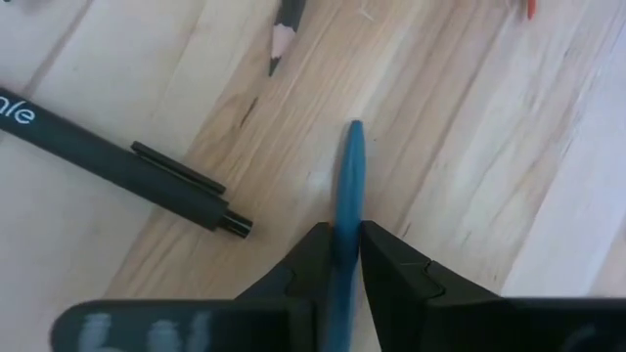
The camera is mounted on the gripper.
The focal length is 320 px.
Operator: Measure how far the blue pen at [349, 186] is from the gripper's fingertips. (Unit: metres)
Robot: ~0.015 m
